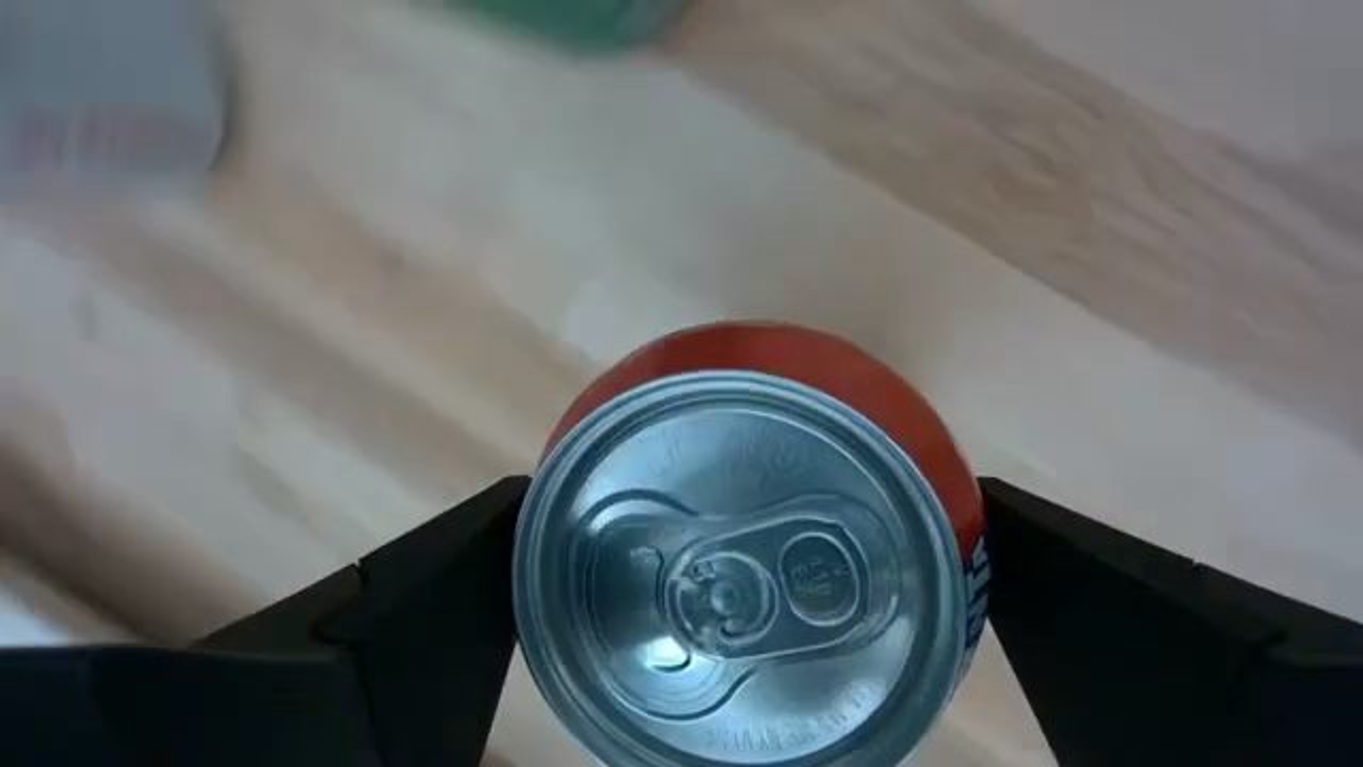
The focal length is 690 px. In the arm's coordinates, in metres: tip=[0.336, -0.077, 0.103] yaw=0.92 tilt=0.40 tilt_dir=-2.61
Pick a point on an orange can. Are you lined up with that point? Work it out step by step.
Orange can: pixel (750, 559)
Spot straight below the gripper: (752, 511)
Error right in the picture ≈ 0.007 m
Error up in the picture ≈ 0.004 m
Picture right, in the arm's axes = (cos(yaw), sin(yaw)) = (cos(0.92), sin(0.92)) = (0.606, 0.796)
Picture up, in the arm's axes = (-sin(yaw), cos(yaw)) = (-0.796, 0.606)
Move = error right × picture right + error up × picture up = 0.007 × (0.606, 0.796) + 0.004 × (-0.796, 0.606) = (0.001, 0.008) m
Target = tip + move = (0.336, -0.077) + (0.001, 0.008) = (0.337, -0.069) m
Length of the move = √(0.001² + 0.008²) = 0.008 m
Lined up (within 0.02 m)? 0.008 < 0.02, so yes
